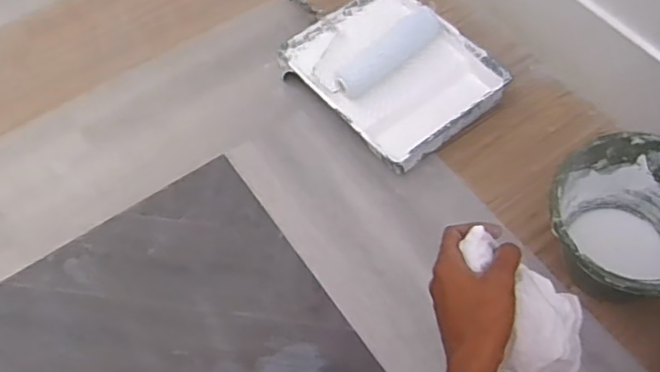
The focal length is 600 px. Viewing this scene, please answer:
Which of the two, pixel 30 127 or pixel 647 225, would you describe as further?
pixel 30 127

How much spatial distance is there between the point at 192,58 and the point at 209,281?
0.486 m

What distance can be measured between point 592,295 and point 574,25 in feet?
1.543

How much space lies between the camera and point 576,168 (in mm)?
862

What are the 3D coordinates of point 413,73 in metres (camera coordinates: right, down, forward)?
(0.159, -0.211, 1.130)

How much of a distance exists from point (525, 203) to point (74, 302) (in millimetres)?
777

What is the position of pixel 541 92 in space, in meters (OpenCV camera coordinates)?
(0.403, -0.178, 1.122)

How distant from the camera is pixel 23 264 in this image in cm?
105.5

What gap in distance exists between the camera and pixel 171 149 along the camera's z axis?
3.747 ft

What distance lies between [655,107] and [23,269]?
1.096m

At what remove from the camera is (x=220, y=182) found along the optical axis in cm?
110.0

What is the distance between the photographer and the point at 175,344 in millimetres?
989

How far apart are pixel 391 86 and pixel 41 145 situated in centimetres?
67.5

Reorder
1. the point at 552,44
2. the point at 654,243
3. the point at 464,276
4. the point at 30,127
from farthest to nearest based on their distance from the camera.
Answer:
1. the point at 30,127
2. the point at 552,44
3. the point at 654,243
4. the point at 464,276

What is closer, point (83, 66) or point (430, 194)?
point (430, 194)

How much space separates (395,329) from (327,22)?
2.050ft

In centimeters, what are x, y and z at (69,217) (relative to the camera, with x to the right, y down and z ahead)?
(-44.6, 5.6, 108.7)

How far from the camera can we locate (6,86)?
1342mm

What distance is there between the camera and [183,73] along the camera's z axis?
123.7 centimetres

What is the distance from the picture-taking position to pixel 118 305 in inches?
40.67

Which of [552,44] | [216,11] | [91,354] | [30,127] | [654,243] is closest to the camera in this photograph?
[654,243]

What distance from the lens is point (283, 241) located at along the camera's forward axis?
3.345 feet

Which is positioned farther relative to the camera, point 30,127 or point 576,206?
point 30,127
